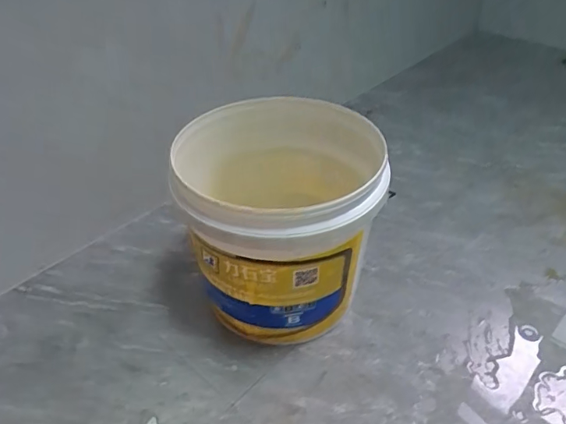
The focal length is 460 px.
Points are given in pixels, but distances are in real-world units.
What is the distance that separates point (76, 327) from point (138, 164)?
0.328 m

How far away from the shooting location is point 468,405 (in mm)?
546

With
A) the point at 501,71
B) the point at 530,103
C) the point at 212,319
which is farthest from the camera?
the point at 501,71

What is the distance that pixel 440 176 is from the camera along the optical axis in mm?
889

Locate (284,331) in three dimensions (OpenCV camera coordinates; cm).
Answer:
(0.3, 15.5, 59.3)

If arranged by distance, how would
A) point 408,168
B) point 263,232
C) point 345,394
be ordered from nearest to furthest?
1. point 263,232
2. point 345,394
3. point 408,168

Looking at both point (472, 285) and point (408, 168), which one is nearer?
point (472, 285)

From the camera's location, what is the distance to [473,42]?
143.0cm

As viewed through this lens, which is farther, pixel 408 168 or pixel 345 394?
pixel 408 168

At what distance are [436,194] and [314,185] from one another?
10.32 inches

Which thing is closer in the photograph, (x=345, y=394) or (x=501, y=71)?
(x=345, y=394)

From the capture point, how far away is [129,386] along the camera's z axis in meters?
0.573

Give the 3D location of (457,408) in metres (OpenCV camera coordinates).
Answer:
(0.207, 0.234, 0.543)

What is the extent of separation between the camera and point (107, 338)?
62.9cm

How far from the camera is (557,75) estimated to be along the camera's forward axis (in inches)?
47.73

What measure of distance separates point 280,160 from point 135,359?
1.123ft

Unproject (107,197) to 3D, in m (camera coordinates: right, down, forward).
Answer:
(-0.329, -0.027, 0.856)

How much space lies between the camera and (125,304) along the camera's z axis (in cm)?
67.5

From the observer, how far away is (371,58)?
123.7 centimetres

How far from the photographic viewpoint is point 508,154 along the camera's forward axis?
3.137ft

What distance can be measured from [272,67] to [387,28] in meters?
0.383

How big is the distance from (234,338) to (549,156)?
2.461 ft

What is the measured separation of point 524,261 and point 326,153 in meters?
0.356
